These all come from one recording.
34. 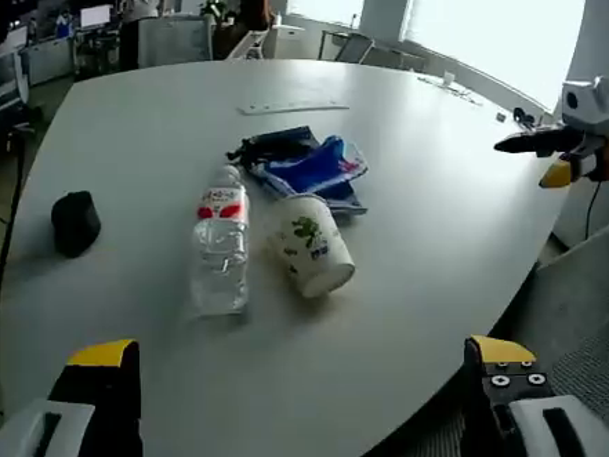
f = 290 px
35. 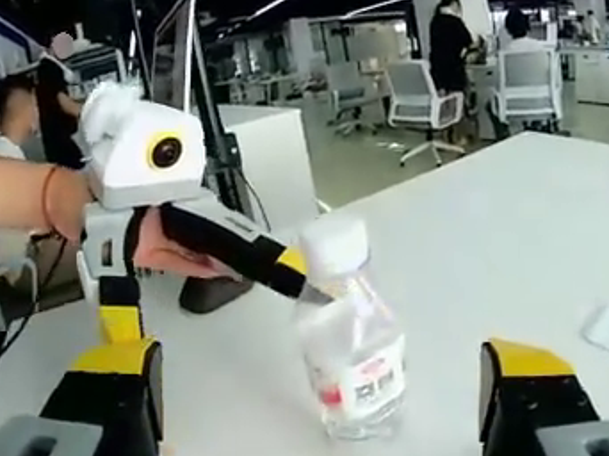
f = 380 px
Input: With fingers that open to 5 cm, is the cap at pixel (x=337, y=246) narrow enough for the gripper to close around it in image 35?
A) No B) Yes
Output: B
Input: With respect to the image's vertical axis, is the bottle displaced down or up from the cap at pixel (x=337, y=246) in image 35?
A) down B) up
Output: A
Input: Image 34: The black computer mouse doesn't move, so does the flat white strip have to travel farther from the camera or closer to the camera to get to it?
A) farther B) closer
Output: B
